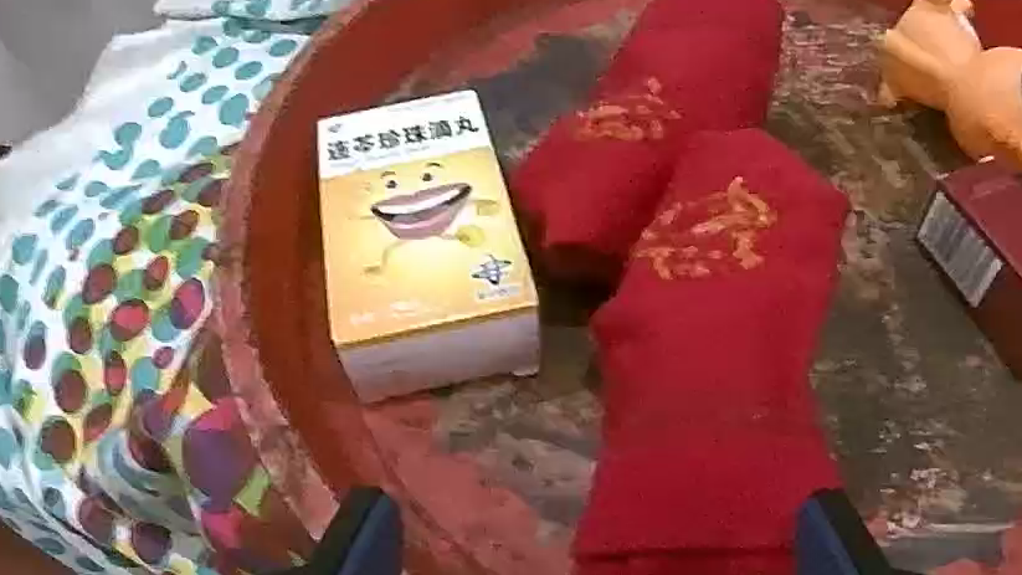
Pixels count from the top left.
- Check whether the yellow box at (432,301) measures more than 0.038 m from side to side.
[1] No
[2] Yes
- 2
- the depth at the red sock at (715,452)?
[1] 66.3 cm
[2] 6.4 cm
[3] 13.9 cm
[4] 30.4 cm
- 3
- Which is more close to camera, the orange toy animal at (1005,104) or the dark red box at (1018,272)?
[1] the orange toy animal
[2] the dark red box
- 2
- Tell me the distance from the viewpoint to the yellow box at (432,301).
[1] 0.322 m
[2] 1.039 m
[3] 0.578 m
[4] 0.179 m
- 4
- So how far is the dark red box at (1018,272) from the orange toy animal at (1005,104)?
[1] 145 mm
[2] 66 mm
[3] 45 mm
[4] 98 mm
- 2
